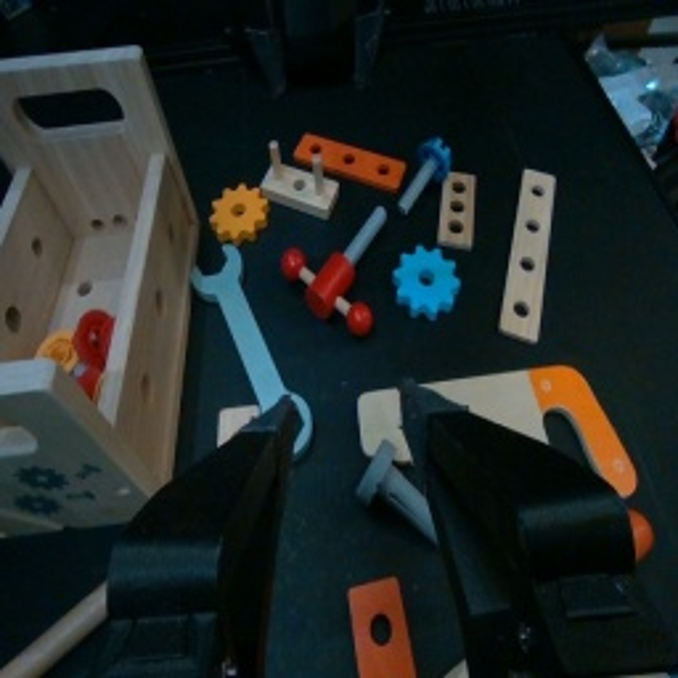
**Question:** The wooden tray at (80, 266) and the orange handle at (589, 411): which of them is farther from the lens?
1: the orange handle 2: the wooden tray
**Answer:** 2

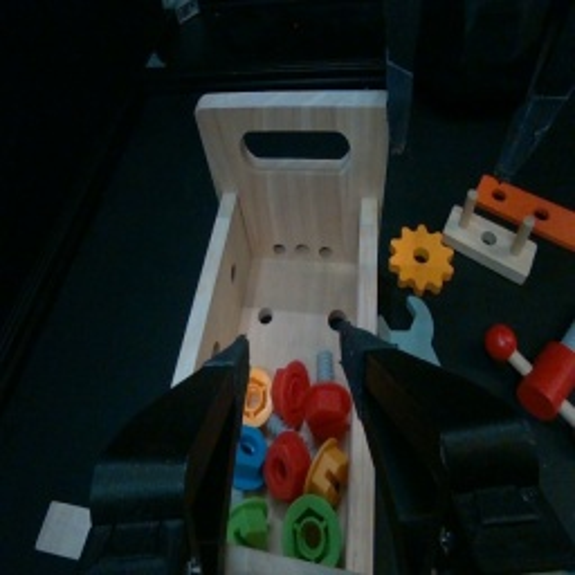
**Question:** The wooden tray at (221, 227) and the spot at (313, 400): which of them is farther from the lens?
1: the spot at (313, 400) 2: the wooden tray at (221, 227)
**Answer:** 2

